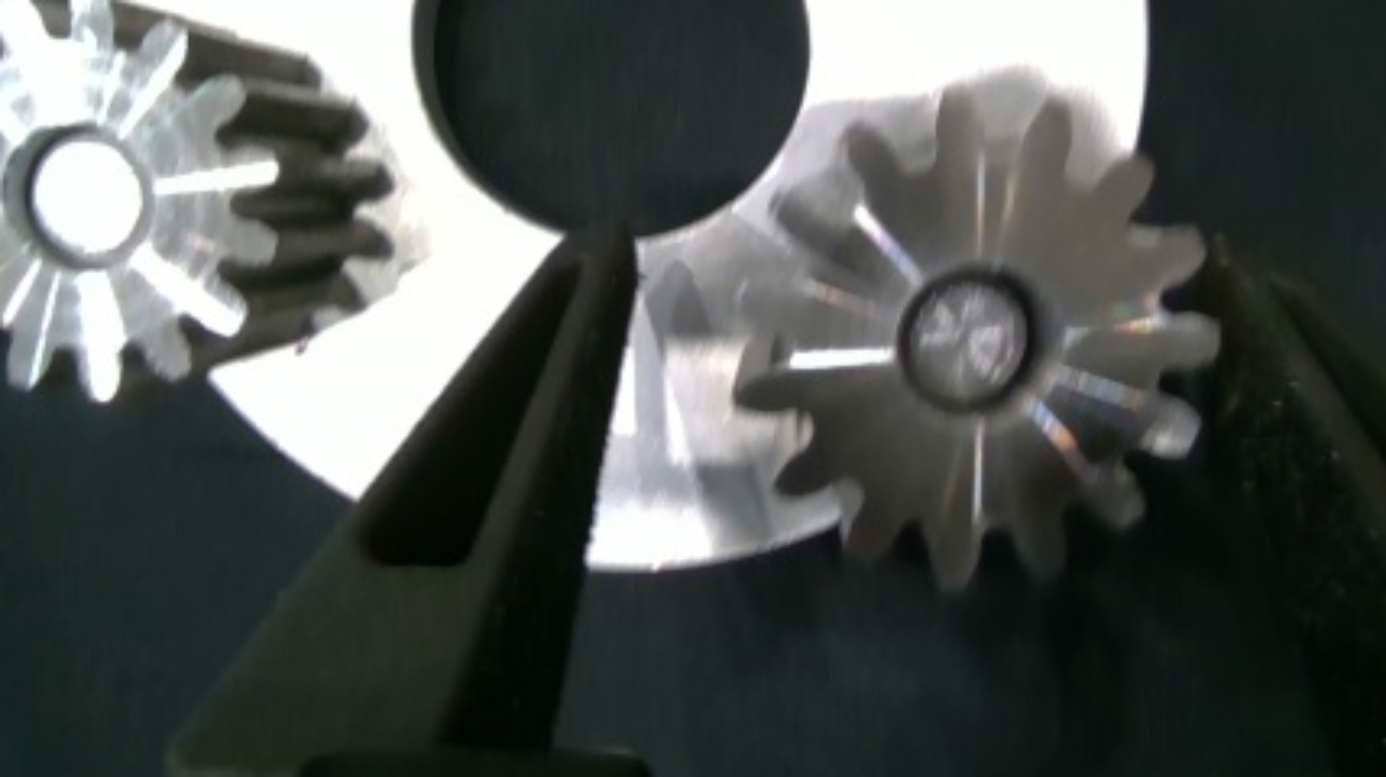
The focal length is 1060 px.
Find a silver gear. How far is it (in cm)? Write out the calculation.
Location: (969, 344)
Opposite edges: (849, 484), (1134, 157)
Size in pixels = √((1134 − 849)² + (484 − 157)²) = 434 px
Physical size ≈ 4.3 cm
Depth = focal length × physical size ÷ size in pixels = 1060 × 4.3 ÷ 434 = 10.5 cm
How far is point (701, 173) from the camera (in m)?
0.145
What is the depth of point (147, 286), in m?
0.108
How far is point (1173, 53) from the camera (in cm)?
14.7
